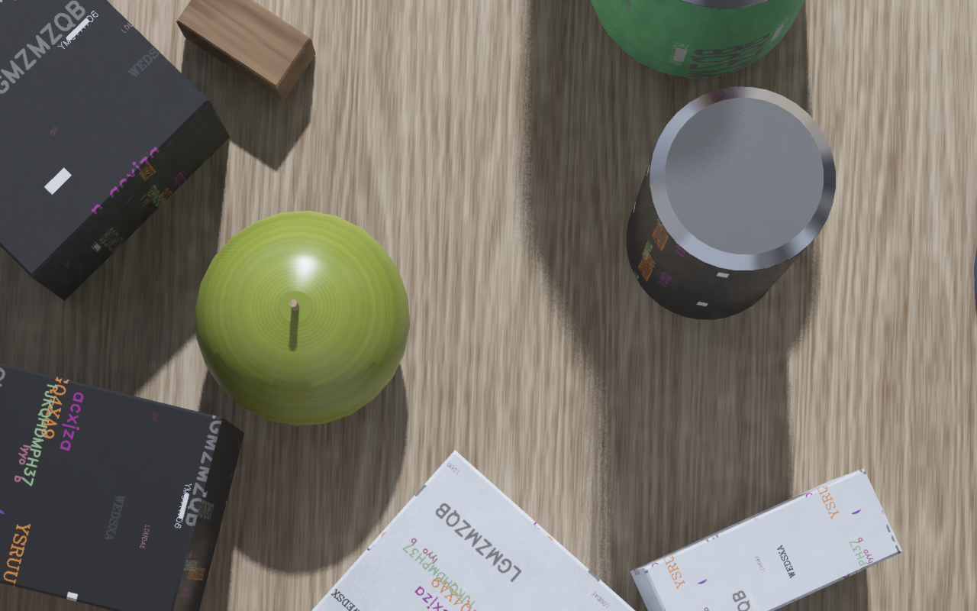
Is distance camera to the surface at x=338, y=340 smaller than 20 inches? Write 1 for yes and 0 for no. 0
I want to know how far the box near x=775, y=553 is from the block near x=249, y=42. In inches, please. 9.5
I'm wondering how far the can near x=729, y=202 is from the surface at x=749, y=182. In inches, please. 0.3
